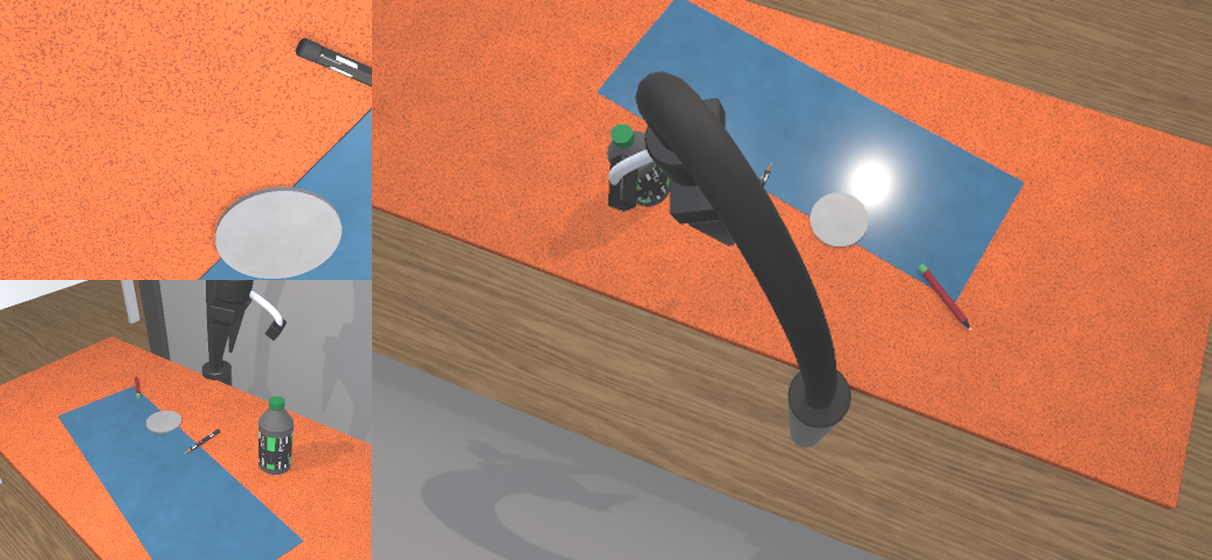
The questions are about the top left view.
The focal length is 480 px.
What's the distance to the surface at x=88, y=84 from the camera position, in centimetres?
28.3 centimetres
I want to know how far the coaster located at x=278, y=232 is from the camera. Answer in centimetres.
34.3 centimetres
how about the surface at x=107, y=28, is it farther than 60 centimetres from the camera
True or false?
false
